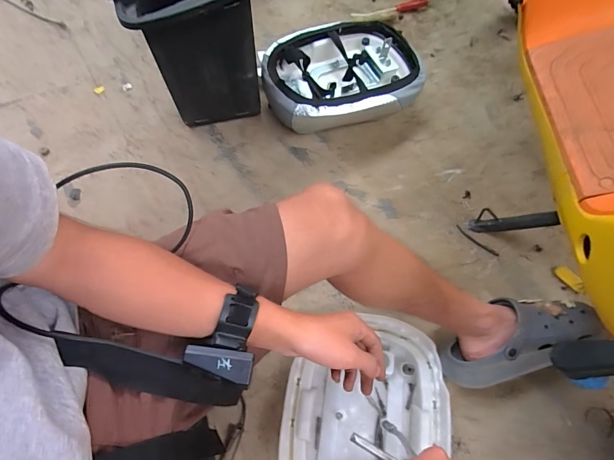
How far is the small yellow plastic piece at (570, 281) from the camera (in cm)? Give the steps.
Edges: (553, 268), (583, 291)
Actual size ≈ 7.7 cm
Apparent size = sqrt((583 - 553)^2 + (291 - 268)^2) = 38 px
Focal length ≈ 350 px
Depth = focal length * actual size / apparent size = 350 * 7.7 / 38 = 70.9 cm
